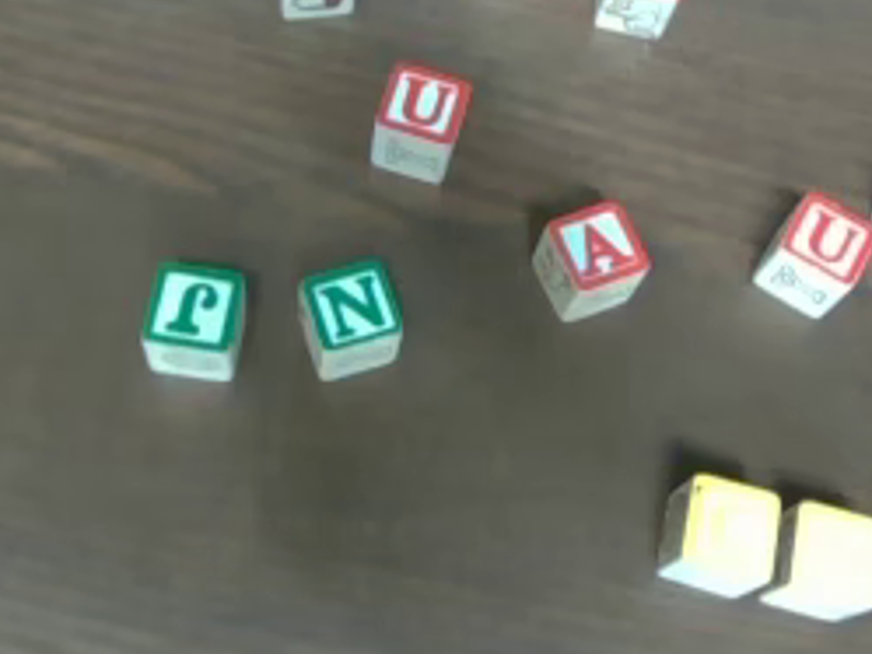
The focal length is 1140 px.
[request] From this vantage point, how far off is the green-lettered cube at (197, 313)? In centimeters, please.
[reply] It's 38.3 cm away.
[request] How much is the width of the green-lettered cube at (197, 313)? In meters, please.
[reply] Something like 0.032 m.
